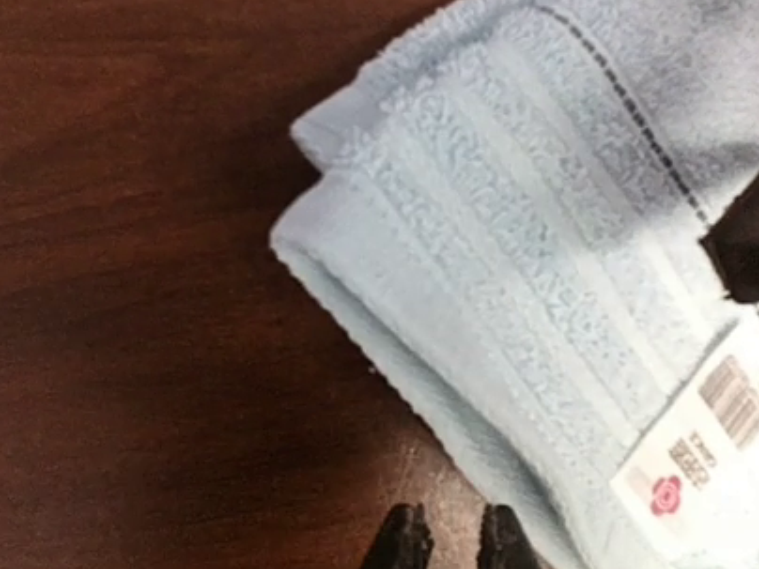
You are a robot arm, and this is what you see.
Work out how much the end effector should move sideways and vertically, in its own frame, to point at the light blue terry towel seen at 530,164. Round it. Right: 1 centimetre, up: 5 centimetres.
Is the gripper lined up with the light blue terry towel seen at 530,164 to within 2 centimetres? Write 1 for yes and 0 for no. 0
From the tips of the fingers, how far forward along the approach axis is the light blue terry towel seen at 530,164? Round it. 5 centimetres.
